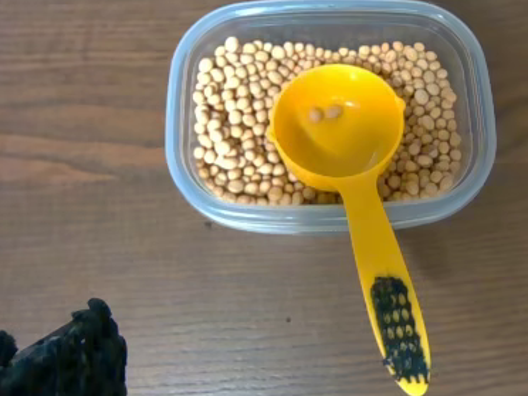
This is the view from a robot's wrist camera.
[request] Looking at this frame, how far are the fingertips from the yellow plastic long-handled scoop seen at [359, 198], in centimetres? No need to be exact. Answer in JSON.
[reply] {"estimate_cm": 12}
